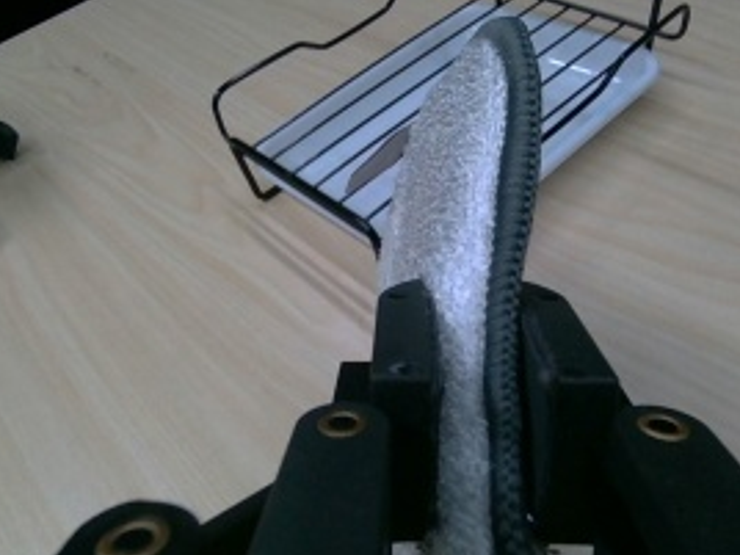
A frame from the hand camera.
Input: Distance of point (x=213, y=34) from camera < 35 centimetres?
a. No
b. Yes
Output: a. No
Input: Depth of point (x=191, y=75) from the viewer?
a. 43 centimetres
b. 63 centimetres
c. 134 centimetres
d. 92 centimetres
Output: a. 43 centimetres
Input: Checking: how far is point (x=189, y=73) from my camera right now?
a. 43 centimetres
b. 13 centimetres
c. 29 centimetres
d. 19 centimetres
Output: a. 43 centimetres
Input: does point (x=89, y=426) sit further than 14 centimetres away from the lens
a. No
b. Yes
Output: b. Yes
